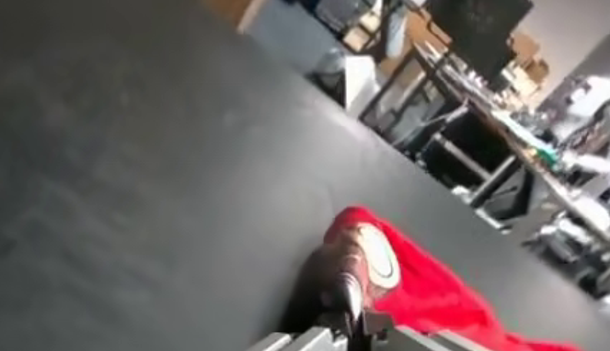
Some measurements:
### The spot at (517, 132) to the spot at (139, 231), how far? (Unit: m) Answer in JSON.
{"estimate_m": 1.878}

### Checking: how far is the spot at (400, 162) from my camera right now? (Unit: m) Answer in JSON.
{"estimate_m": 0.559}

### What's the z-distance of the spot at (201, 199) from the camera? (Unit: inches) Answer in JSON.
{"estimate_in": 10.2}

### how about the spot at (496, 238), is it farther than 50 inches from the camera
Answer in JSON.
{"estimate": false}

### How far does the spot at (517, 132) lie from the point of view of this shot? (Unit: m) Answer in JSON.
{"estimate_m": 1.836}

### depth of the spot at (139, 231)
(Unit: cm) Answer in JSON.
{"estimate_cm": 21.2}

